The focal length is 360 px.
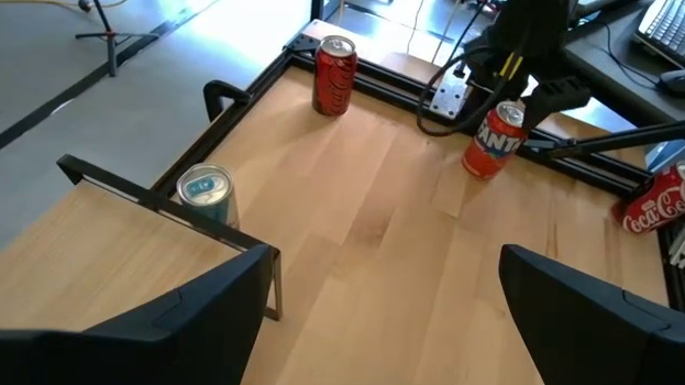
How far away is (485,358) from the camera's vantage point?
42.4 centimetres

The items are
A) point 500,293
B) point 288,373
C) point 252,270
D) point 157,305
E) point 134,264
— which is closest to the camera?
point 157,305

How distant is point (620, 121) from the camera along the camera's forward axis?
779 mm

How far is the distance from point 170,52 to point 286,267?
6.456ft

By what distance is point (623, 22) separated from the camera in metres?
0.87

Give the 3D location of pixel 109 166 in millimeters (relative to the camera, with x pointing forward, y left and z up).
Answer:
(1498, 974, 108)

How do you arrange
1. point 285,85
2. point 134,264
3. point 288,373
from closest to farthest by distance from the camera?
point 134,264 → point 288,373 → point 285,85

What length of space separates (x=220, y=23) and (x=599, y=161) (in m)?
2.22

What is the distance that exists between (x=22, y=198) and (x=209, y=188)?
1.47 meters

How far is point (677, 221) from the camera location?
1.853 ft

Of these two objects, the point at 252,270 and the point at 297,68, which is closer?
the point at 252,270

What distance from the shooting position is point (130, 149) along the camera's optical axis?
1.57 meters

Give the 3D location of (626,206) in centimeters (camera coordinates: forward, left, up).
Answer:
(56.6, -46.4, -2.2)

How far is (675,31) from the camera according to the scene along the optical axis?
0.80 meters

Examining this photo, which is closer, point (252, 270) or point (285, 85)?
point (252, 270)

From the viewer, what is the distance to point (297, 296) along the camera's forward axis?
0.44 meters

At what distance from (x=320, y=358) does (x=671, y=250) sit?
58.3 centimetres

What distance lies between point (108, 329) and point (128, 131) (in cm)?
183.9

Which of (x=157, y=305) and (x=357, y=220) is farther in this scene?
(x=357, y=220)

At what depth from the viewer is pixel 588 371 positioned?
0.227ft

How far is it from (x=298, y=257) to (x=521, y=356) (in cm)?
30.5

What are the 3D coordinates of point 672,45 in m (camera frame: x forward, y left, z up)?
(0.761, -0.722, 0.321)

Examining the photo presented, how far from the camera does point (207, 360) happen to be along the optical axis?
0.229ft
